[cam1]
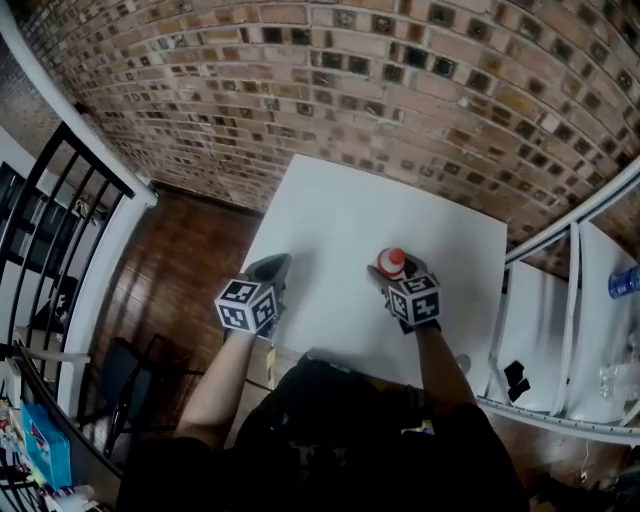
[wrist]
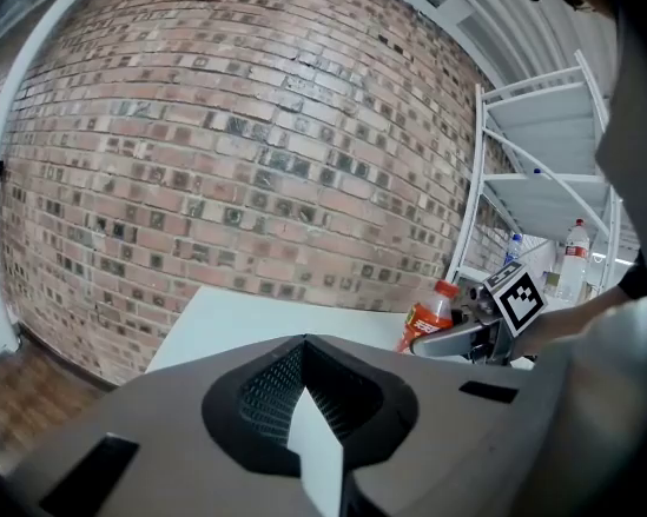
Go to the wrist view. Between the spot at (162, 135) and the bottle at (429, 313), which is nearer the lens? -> The bottle at (429, 313)
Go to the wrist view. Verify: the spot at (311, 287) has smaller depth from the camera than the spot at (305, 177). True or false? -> False
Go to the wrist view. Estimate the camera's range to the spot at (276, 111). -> Roughly 39.3 centimetres
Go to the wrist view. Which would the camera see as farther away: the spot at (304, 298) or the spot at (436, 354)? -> The spot at (304, 298)
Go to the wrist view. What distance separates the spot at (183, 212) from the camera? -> Roughly 39.1 centimetres
